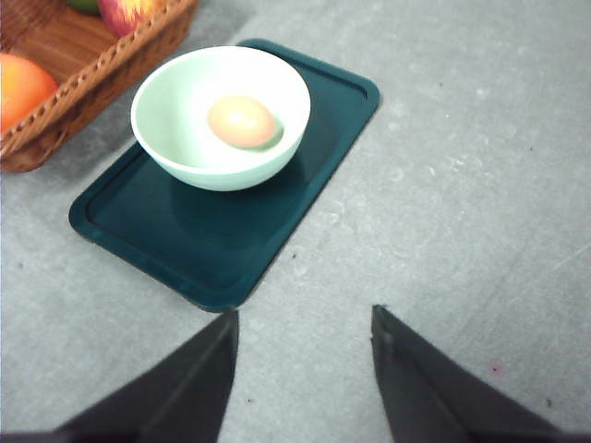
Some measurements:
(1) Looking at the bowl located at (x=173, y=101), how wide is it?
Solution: About 0.132 m
